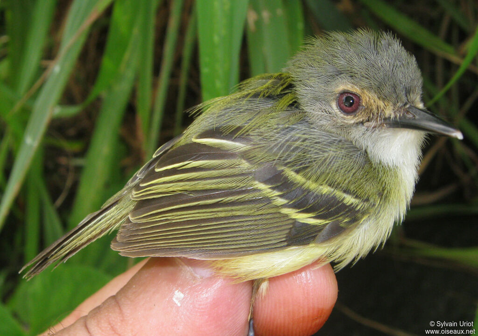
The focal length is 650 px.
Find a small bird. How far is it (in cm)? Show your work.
Position in the image: (281, 166)
Opposite edges: (27, 277), (422, 103)
Apparent size = sqrt((422 - 27)**2 + (277 - 103)**2) = 432 px
Physical size ~ 7.9 cm
Distance = focal length * physical size / apparent size = 650 * 7.9 / 432 = 11.9 cm
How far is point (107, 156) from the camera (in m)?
0.15
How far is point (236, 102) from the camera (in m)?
0.13
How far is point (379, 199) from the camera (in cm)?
11.8
